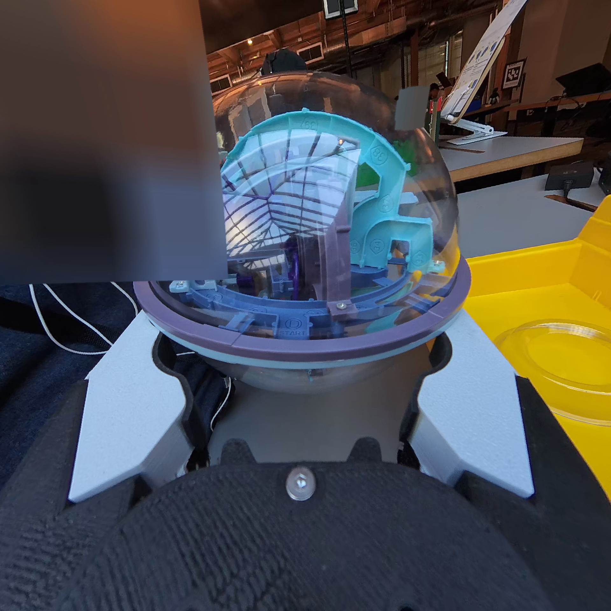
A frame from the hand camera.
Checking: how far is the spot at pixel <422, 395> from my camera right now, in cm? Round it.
The depth is 7cm.
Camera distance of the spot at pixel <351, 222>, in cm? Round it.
The depth is 9cm.
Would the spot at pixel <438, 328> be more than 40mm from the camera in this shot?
yes
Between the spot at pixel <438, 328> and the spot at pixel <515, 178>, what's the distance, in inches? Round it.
Around 36in, point to point.
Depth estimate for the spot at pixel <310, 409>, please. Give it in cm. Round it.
Around 26cm.
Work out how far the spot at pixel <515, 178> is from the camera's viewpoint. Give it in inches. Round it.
Close to 29in.
